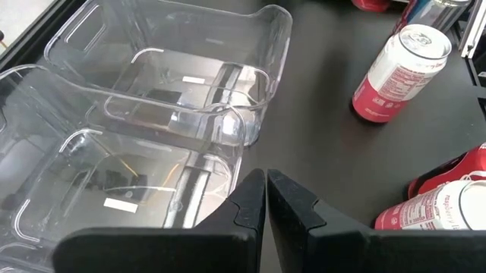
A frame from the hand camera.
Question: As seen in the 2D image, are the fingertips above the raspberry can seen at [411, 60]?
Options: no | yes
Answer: no

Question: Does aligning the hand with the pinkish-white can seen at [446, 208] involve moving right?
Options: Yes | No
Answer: Yes

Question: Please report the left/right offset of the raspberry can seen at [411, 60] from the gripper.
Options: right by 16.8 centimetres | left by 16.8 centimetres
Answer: right by 16.8 centimetres

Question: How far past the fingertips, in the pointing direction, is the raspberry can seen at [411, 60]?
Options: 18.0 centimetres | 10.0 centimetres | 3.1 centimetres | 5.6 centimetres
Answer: 18.0 centimetres

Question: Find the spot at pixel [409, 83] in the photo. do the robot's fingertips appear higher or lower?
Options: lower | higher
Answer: lower

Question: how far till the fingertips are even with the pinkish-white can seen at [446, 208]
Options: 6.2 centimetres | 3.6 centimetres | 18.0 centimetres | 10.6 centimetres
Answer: 6.2 centimetres

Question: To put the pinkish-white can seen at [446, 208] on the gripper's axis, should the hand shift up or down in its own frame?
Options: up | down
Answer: down

